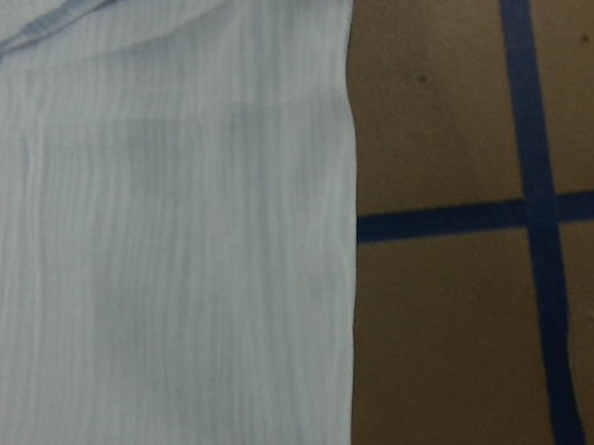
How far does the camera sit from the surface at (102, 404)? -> 0.207 m
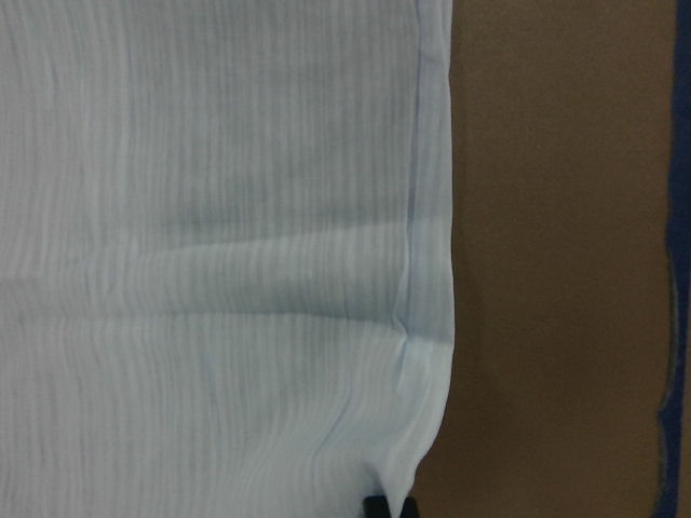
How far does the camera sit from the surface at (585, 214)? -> 0.189 m
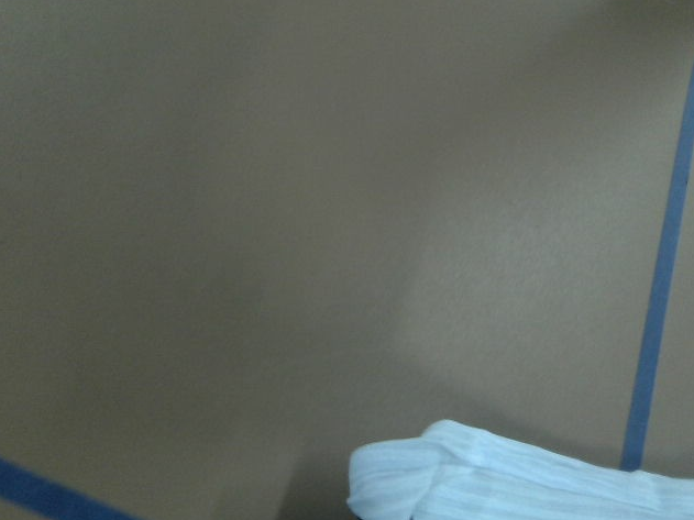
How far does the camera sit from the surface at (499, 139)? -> 0.256 m
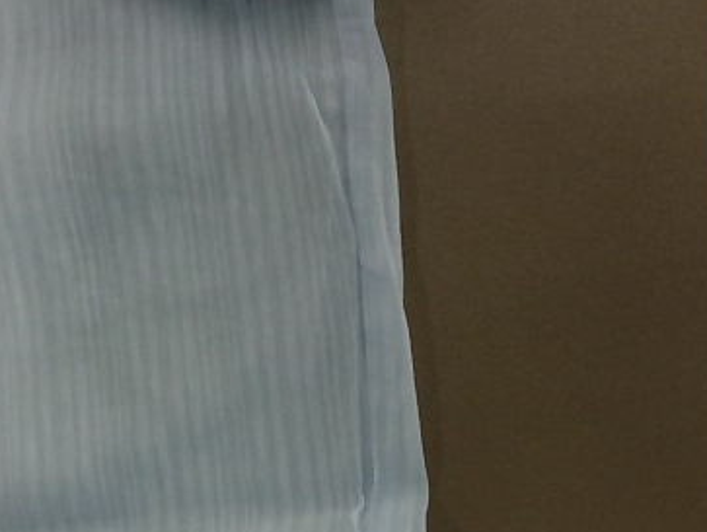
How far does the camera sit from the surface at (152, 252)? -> 0.251 m
